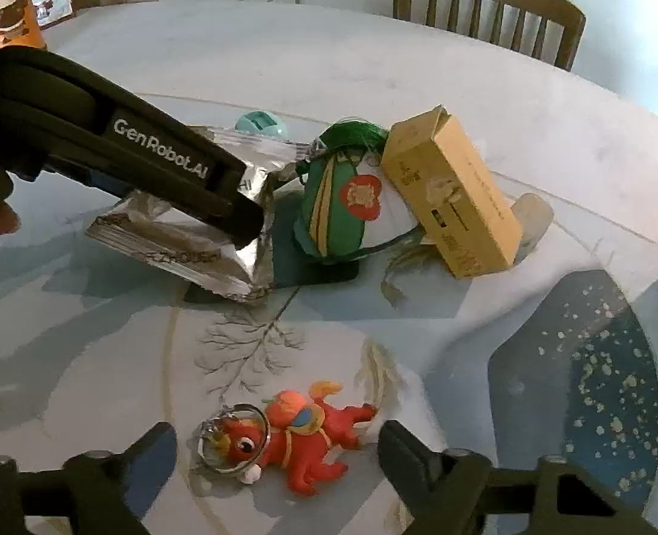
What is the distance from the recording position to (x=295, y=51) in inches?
16.40

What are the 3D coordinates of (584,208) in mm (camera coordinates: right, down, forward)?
(175, -45, 271)

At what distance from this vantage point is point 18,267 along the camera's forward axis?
214mm

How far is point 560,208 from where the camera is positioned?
10.52 inches

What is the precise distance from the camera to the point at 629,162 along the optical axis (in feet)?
1.070

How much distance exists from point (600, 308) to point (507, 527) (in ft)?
0.451

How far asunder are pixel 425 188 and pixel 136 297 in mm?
144

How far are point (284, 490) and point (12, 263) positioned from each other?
0.202 m

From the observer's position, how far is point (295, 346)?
189 mm

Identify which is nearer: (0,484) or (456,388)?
(0,484)

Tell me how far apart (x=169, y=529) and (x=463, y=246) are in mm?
172

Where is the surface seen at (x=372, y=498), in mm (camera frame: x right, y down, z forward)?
(17, 82, 146)

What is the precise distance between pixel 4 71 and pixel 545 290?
24.4 centimetres

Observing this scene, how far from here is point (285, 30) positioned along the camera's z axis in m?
0.464

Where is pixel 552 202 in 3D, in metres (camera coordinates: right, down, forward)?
(0.148, -0.046, 0.270)

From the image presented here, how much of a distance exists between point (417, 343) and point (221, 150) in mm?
116

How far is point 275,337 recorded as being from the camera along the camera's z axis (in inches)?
7.54

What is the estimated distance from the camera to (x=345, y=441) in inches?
6.05

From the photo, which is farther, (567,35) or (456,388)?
(567,35)

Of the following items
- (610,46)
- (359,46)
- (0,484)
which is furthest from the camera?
(610,46)

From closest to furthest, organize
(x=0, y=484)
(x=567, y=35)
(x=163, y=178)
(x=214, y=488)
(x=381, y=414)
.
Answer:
(x=0, y=484)
(x=163, y=178)
(x=214, y=488)
(x=381, y=414)
(x=567, y=35)

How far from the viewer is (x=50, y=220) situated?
24.1cm

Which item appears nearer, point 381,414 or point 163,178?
point 163,178
